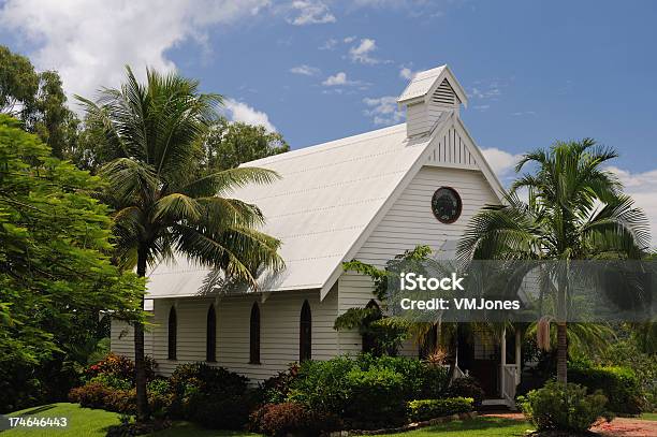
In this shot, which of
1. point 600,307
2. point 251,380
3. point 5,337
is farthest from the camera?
point 251,380

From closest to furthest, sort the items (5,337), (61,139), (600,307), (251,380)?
(5,337), (600,307), (251,380), (61,139)

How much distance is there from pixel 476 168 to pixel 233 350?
10.2m

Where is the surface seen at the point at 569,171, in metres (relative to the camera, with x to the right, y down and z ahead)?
(5.96, -1.17, 24.23)

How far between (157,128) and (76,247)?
13.3 metres

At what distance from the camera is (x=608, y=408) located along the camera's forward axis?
29312 millimetres

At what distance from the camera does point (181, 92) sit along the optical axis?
29.5m

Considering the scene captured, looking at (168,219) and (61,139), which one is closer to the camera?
(168,219)

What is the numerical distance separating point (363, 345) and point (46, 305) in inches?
534

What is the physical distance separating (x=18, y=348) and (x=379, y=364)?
12.6 m

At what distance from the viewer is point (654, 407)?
34.8 metres

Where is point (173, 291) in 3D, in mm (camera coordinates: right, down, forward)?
(-5587, 2629, 35312)

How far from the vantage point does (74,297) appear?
16.7 metres

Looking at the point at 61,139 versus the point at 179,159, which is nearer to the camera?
the point at 179,159

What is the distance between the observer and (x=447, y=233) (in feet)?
102

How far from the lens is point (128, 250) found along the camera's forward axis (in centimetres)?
2938

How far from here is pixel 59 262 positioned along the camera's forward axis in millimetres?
16312

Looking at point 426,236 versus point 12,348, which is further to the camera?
point 426,236

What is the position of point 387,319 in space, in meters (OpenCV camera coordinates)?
(1.65, 2.85, 27.70)

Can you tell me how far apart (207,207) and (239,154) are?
30.3 meters

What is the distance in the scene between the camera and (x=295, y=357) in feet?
98.6

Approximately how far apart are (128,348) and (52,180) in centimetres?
2686

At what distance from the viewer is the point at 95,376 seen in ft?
124
